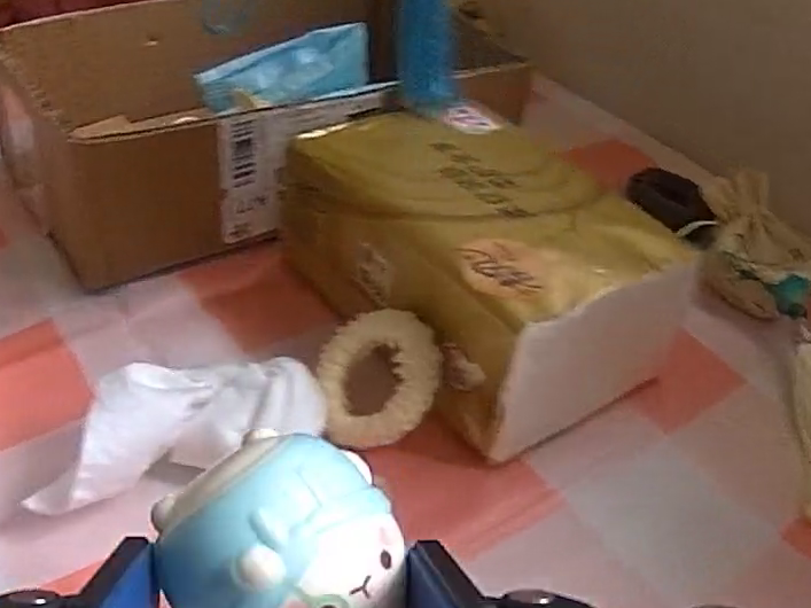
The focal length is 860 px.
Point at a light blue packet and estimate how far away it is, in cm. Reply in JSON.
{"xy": [283, 71], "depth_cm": 39.3}
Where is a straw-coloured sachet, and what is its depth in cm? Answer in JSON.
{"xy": [757, 263], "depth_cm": 32.8}
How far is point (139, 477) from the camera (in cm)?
25.0
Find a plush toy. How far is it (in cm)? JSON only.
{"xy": [288, 570], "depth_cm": 14.0}
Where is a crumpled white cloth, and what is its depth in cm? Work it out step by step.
Location: (180, 415)
Edges: (147, 363), (178, 465)
Size in the image = √((178 - 147)² + (465 - 363)²) = 107 px
Actual size ≈ 3.3 cm
Depth = focal length × actual size / size in the image = 860 × 3.3 / 107 = 26.5 cm
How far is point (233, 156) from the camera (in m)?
0.326
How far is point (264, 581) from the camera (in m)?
0.139
